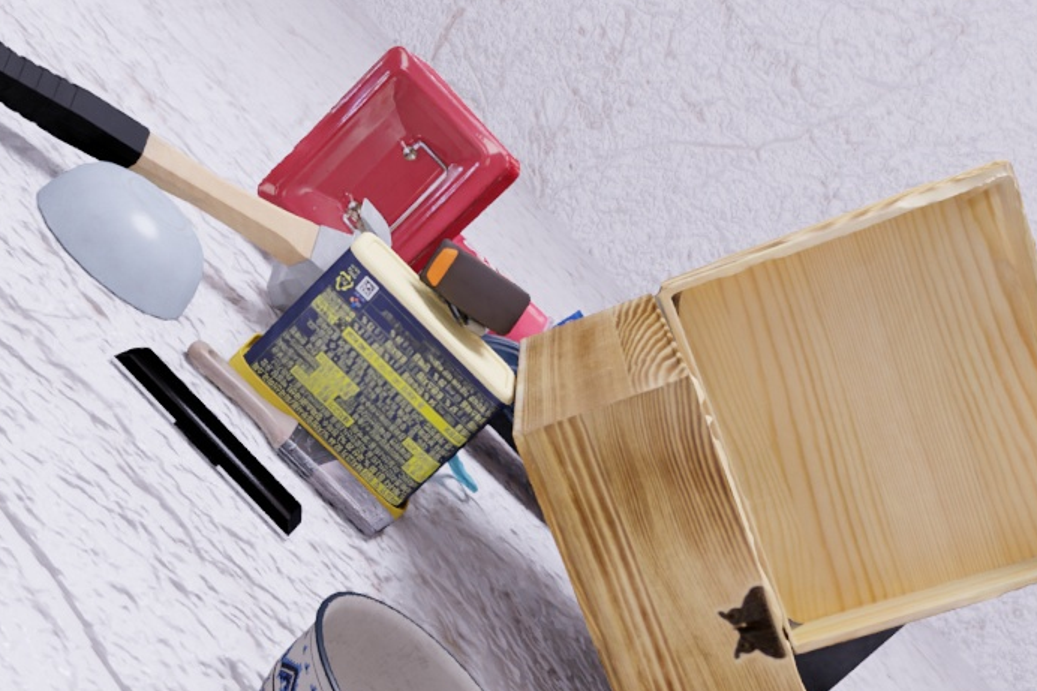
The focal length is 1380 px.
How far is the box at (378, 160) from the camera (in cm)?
102.3
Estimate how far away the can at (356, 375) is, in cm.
80.6
